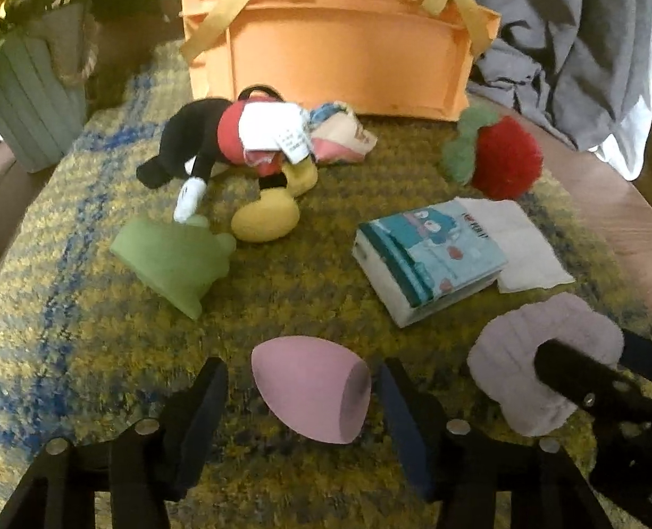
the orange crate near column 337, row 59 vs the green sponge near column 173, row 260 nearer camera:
The green sponge
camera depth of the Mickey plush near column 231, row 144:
15.9 cm
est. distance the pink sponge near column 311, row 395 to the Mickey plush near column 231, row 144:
12.9 cm
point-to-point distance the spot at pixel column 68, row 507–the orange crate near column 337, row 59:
32.0 cm
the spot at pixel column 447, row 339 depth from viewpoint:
15.4 cm
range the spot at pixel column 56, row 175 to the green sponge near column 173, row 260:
22.8 cm
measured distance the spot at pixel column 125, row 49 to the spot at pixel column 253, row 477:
50.4 cm
